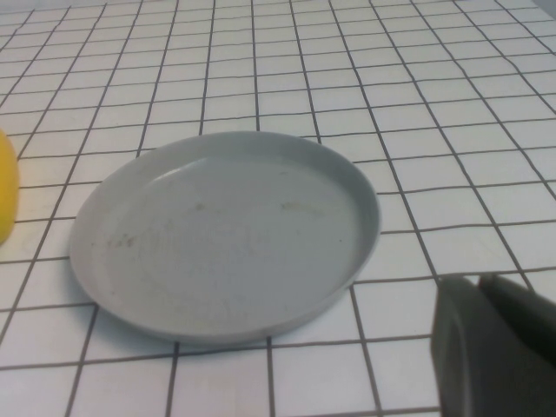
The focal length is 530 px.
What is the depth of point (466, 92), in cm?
46.5
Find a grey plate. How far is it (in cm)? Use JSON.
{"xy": [226, 234], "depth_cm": 33.5}
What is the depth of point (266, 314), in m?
0.283
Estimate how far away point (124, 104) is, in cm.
48.1
